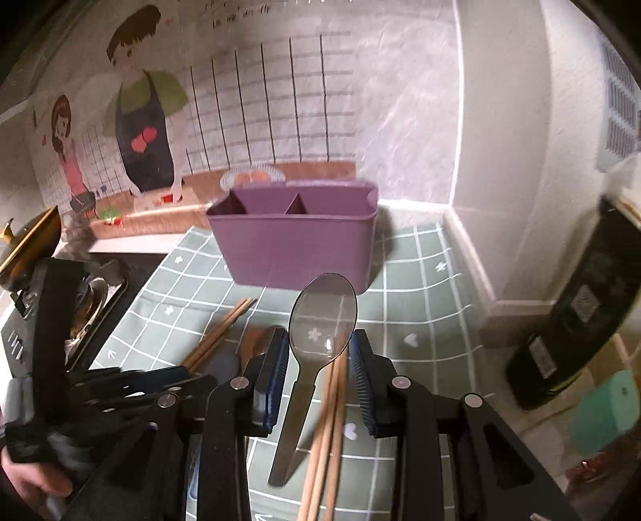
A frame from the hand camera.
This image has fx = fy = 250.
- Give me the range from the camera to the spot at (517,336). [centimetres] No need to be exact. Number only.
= 19
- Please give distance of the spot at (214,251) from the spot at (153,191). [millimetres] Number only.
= 217
